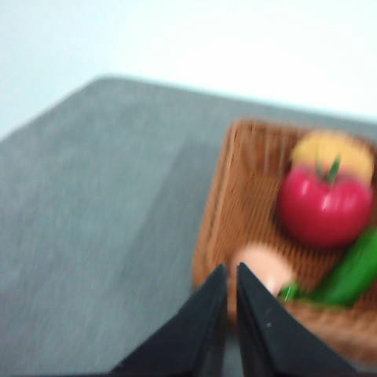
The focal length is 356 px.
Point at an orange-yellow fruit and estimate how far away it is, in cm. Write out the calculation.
Pixel: (332, 152)
Opposite edges: (296, 144), (374, 163)
Apparent span = √((374 − 296)² + (163 − 144)²) = 80 px
Physical span ≈ 9.4 cm
Depth = focal length × physical span / apparent span = 356 × 9.4 / 80 = 41.8 cm
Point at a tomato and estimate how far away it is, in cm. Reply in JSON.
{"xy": [324, 206], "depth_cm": 32.4}
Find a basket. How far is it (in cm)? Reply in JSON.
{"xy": [242, 197], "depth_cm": 38.6}
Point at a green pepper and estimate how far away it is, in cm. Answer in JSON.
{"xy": [357, 265], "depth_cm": 29.1}
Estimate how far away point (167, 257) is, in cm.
31.8
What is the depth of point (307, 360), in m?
0.070
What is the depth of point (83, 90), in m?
0.656
